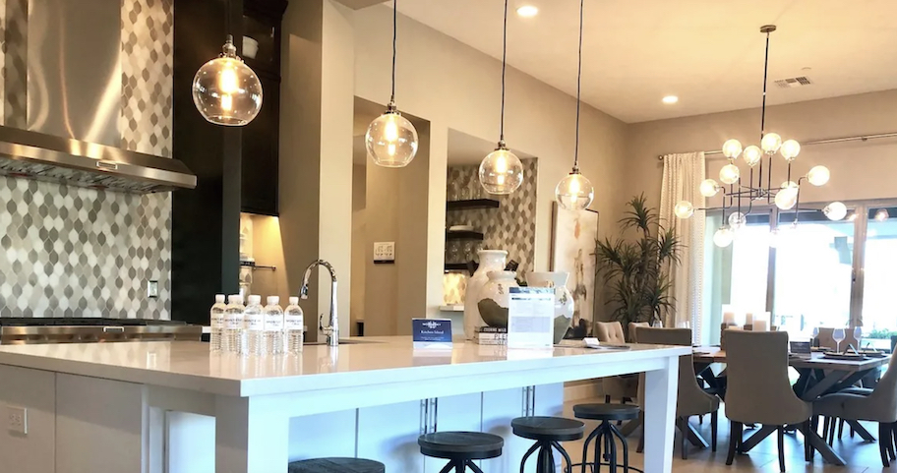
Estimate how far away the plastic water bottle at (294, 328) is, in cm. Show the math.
Edge pixels: (294, 296), (294, 353)
Actual size ≈ 18.1 cm
Apparent size = 353 - 296 = 57 px
Focal length ≈ 710 px
Depth = focal length × actual size / apparent size = 710 × 18.1 / 57 = 225.5 cm
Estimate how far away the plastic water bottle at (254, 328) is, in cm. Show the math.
Edge pixels: (254, 294), (252, 354)
Actual size ≈ 17.5 cm
Apparent size = √((254 - 252)² + (354 - 294)²) = 60 px
Depth = focal length × actual size / apparent size = 710 × 17.5 / 60 = 207.1 cm
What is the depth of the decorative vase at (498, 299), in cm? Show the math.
Edge pixels: (505, 270), (488, 326)
Actual size ≈ 25.6 cm
Apparent size = √((505 - 488)² + (326 - 270)²) = 59 px
Depth = focal length × actual size / apparent size = 710 × 25.6 / 59 = 308.1 cm
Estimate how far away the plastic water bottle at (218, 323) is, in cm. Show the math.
Edge pixels: (219, 293), (214, 351)
Actual size ≈ 18.2 cm
Apparent size = √((219 - 214)² + (351 - 293)²) = 58 px
Depth = focal length × actual size / apparent size = 710 × 18.2 / 58 = 222.8 cm
